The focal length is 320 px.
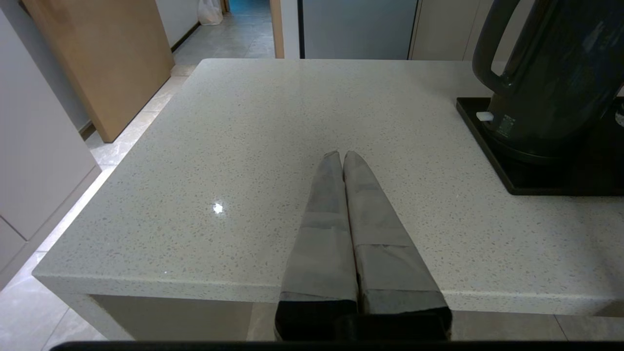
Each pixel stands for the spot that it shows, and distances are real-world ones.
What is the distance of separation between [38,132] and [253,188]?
161.7 centimetres

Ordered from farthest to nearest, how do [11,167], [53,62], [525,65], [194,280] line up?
[53,62] → [11,167] → [525,65] → [194,280]

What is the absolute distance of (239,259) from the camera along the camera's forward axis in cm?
35.4

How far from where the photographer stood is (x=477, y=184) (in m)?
0.442

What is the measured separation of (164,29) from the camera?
9.283 ft

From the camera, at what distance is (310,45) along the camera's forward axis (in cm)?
195.5

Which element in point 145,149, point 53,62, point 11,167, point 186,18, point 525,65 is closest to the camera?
point 525,65

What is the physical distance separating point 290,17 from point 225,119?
1.552m

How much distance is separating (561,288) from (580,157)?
0.247 meters

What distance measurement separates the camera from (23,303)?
1296 mm

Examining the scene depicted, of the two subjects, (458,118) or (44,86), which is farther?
(44,86)

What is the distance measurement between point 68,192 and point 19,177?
275 millimetres

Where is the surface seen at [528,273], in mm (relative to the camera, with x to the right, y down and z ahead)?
(235, 101, 338)

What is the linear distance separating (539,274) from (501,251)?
0.134 ft

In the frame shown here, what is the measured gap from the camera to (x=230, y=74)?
0.719 metres

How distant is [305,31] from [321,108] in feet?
4.962

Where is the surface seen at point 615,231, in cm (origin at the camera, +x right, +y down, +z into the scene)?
(36.8, 6.2, 37.6)

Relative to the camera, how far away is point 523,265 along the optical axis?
1.130ft

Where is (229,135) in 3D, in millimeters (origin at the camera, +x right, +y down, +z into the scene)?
(-140, -76, 533)

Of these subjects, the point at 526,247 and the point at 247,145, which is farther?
the point at 247,145

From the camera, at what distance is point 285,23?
1890 mm

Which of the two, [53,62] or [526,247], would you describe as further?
[53,62]

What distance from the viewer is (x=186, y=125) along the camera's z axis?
558mm
